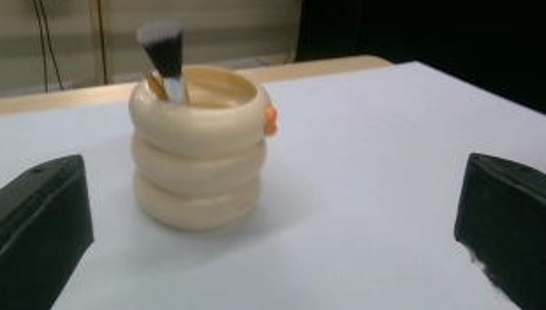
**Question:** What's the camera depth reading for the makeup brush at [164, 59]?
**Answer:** 0.209 m

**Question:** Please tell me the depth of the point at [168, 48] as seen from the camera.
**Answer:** 0.204 m

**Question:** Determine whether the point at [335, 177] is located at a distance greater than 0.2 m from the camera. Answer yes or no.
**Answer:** yes

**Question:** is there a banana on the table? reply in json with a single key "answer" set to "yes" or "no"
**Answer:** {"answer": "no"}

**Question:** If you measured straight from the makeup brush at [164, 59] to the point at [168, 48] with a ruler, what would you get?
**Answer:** 0.007 m

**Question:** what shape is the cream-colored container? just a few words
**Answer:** round with stacked, bulging rings

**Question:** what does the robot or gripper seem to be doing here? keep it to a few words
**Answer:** maybe reaching for the brush or its holder

